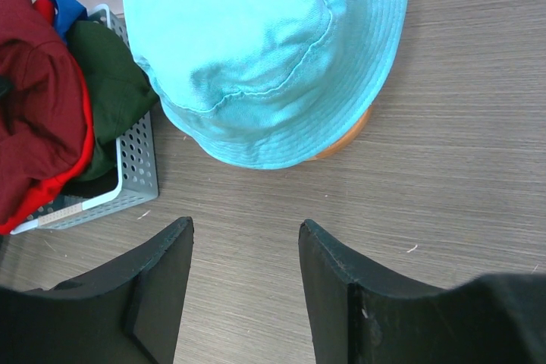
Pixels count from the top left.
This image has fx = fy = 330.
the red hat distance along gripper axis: 21.6 cm
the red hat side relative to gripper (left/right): left
